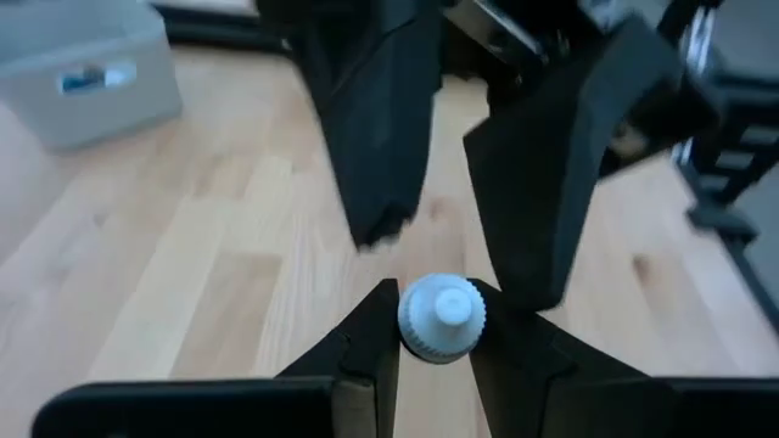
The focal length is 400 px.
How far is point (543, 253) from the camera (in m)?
0.087
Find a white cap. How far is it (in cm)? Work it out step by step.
Location: (442, 314)
Endpoints: (441, 274), (441, 363)
Apparent span = 363 − 274 = 89 px
True span ≈ 2.0 cm
Distance from the camera = focal length × true span ÷ apparent span = 400 × 2.0 ÷ 89 = 9.0 cm
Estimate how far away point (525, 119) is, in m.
0.113
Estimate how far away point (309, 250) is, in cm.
30.2
